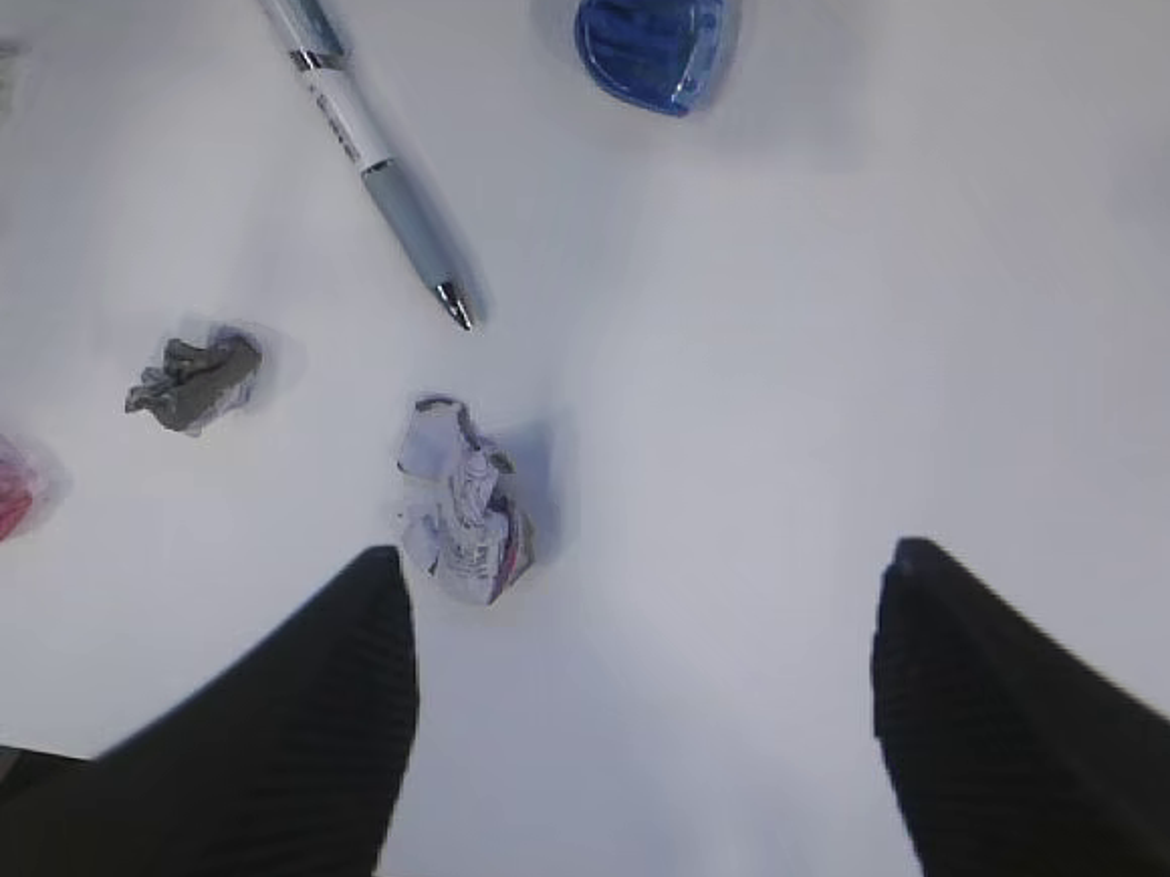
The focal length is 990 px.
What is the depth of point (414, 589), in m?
0.323
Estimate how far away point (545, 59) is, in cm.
30.0
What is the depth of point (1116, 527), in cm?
31.3
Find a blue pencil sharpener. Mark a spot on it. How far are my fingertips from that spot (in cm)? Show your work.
Where the fingertips would meet: at (639, 570), depth ≈ 12.1 cm
Blue pencil sharpener: at (648, 27), depth ≈ 28.4 cm
Forward = object depth - fingertip depth = 28.4 - 12.1 = 16.3 cm
Right of the fingertips ≈ 0.1 cm
Down from the fingertips ≈ -12.2 cm
Total distance = sqrt(forward^2 + right^2 + down^2) = sqrt(16.3^2 + 0.1^2 + (-12.2)^2) = 20.4 cm
